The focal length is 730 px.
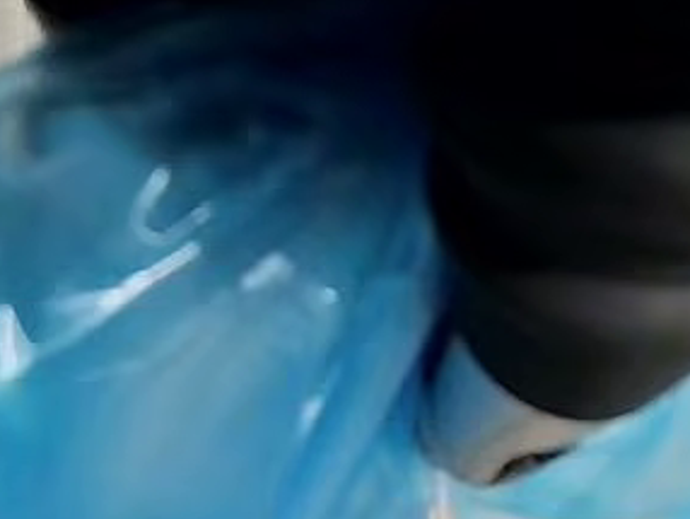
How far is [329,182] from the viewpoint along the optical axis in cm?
8.0

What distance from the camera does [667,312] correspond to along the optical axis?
2.38 inches

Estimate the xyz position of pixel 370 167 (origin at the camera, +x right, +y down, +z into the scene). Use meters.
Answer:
(0.003, -0.009, 0.079)

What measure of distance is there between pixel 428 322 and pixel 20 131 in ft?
0.17

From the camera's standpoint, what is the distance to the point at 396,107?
0.244 feet

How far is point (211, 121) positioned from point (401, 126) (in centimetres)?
2.0

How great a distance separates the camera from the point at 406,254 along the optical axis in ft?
0.27

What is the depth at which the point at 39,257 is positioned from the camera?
87 millimetres

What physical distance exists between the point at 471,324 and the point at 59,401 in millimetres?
50

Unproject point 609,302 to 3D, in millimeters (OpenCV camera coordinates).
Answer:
(22, 4, 62)

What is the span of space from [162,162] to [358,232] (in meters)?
0.02

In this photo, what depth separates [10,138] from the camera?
0.09 m

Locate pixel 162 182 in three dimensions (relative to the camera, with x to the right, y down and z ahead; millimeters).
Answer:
(-20, -8, 84)

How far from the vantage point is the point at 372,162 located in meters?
0.08

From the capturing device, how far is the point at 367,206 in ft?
0.27

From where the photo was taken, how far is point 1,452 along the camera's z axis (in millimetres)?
84
